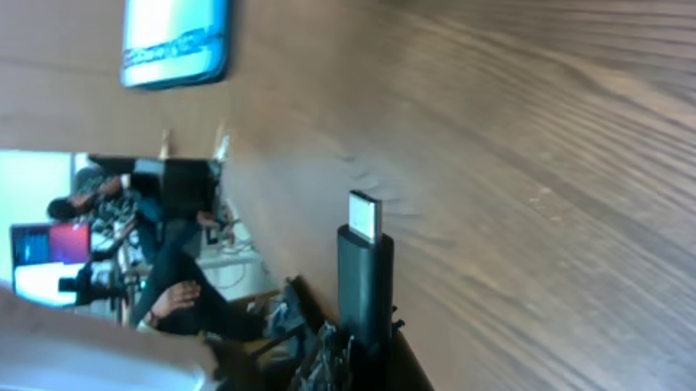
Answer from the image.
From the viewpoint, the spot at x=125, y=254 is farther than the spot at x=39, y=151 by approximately 199.2 centimetres.
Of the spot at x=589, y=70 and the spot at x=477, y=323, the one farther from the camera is the spot at x=477, y=323.
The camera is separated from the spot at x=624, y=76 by 25.4 centimetres.
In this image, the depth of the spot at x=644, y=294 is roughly 24.9 centimetres.
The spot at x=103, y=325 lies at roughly 38.9 centimetres from the camera.
